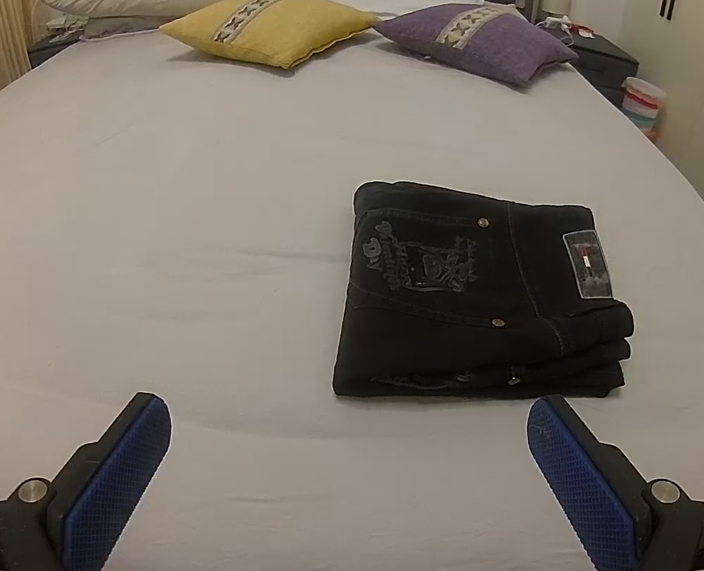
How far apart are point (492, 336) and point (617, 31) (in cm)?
305.0

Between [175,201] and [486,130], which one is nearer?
[175,201]

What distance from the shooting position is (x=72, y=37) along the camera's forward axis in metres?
1.57

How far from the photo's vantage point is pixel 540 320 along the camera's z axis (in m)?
0.41

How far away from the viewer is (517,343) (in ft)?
1.27

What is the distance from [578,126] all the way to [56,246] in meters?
1.01

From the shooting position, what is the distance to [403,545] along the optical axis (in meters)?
0.27

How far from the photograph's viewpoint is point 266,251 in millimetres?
495

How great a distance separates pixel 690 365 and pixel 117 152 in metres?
0.91

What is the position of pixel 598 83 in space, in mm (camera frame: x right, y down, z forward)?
(1345, -1104, 1967)

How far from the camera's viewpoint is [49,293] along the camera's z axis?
1.422 feet

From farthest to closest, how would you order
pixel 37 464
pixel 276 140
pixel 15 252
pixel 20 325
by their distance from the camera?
pixel 276 140, pixel 15 252, pixel 20 325, pixel 37 464

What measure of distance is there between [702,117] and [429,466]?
234.8 centimetres

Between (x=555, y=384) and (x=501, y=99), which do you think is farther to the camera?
(x=501, y=99)

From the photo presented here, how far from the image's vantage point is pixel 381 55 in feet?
3.64

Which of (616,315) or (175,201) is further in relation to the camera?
(175,201)

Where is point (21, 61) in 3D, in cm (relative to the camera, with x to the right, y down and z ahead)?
(-167.5, -112.7, 155.2)

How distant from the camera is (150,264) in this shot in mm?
473

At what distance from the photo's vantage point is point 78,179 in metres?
0.62

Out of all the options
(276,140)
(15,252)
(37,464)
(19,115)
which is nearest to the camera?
(37,464)

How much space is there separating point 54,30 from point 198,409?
8.254 feet

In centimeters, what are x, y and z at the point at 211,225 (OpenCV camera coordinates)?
(-17.4, -7.4, 52.6)

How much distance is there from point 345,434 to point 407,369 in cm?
7.6
